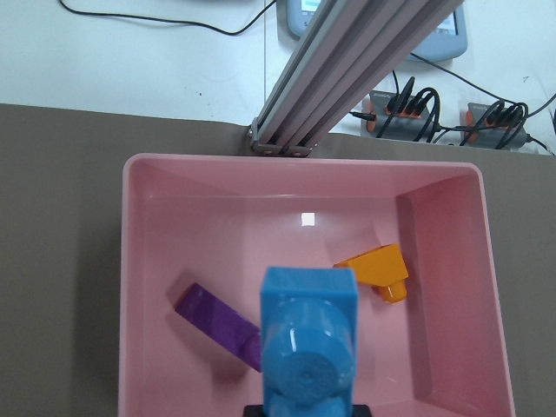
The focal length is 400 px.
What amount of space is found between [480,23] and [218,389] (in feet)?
2.405

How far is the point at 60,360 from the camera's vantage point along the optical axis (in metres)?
0.351

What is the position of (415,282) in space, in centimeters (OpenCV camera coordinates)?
(15.6, 8.2, 45.9)

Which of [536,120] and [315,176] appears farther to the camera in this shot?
[536,120]

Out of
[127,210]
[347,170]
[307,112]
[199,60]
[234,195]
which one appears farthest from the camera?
[199,60]

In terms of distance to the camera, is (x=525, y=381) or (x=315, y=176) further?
(x=525, y=381)

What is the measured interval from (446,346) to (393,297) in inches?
2.98

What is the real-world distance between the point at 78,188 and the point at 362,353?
330mm

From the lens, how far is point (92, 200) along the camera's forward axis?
38.4 centimetres

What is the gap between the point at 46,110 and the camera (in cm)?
38.8

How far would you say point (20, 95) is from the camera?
487 millimetres

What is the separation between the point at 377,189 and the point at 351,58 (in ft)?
0.650

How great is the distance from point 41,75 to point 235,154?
0.279 meters

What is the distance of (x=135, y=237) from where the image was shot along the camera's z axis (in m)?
0.336

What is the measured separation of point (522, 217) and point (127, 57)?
55.6 centimetres

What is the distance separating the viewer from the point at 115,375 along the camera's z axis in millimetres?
361

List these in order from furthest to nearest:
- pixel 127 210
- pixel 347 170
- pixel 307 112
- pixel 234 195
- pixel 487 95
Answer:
1. pixel 487 95
2. pixel 234 195
3. pixel 347 170
4. pixel 307 112
5. pixel 127 210

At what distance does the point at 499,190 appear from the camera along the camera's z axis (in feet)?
1.705

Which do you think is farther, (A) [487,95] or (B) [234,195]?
(A) [487,95]

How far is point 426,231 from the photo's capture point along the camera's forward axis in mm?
455

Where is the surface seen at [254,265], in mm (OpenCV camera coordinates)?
(-24, 56, 413)

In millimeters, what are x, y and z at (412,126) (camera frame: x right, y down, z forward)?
(195, -123, 590)

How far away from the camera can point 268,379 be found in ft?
0.449
